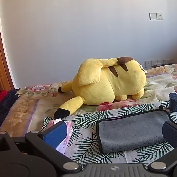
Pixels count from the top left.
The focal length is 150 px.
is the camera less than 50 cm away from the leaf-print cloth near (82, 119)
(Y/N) N
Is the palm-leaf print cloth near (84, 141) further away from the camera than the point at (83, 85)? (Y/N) N
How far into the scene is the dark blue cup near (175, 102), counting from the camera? 51.8 cm
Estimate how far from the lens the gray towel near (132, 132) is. 47.5 cm
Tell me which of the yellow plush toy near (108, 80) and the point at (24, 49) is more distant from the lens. the point at (24, 49)
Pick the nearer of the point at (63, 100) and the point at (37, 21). the point at (63, 100)
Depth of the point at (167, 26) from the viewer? 146.6 cm
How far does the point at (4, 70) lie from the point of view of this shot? 161.3 cm
